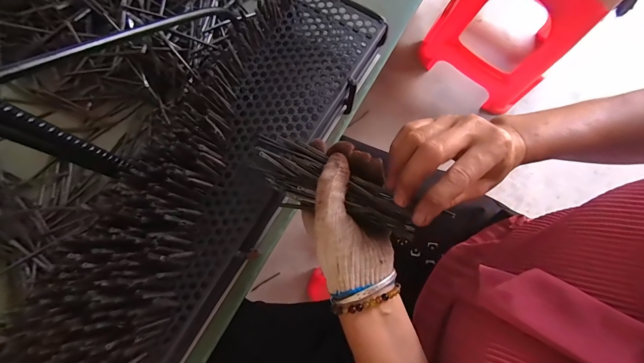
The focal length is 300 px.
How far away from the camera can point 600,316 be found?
7.48 inches

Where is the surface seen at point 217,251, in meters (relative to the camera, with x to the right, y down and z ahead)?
(-0.102, 0.068, 0.296)

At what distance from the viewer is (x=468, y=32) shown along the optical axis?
117.6cm

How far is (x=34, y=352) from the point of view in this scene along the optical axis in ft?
0.798

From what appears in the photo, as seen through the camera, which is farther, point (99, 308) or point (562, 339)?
point (99, 308)

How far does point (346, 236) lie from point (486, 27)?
4.368 ft

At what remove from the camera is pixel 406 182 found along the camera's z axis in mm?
219

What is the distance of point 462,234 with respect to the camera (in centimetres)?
40.3

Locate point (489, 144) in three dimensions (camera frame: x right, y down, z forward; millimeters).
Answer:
(121, -27, 218)

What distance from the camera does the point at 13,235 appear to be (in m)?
0.356

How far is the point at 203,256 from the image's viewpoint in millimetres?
299

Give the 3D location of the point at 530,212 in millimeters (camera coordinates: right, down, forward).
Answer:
(718, 105, 1043)

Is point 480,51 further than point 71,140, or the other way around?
point 480,51

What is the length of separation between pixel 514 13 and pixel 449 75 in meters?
0.384

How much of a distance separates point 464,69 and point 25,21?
1072 millimetres

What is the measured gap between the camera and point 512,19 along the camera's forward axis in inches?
45.46

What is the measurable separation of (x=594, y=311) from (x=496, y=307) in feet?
0.192

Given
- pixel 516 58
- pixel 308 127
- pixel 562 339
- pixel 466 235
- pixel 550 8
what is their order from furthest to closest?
pixel 516 58 > pixel 550 8 > pixel 466 235 > pixel 308 127 > pixel 562 339

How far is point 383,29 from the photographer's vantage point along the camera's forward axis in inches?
13.99

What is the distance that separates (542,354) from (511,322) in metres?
0.025

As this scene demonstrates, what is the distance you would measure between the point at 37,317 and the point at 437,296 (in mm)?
382

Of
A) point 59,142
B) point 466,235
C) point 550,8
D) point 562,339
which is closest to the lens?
point 562,339

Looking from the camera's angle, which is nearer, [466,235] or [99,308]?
[99,308]
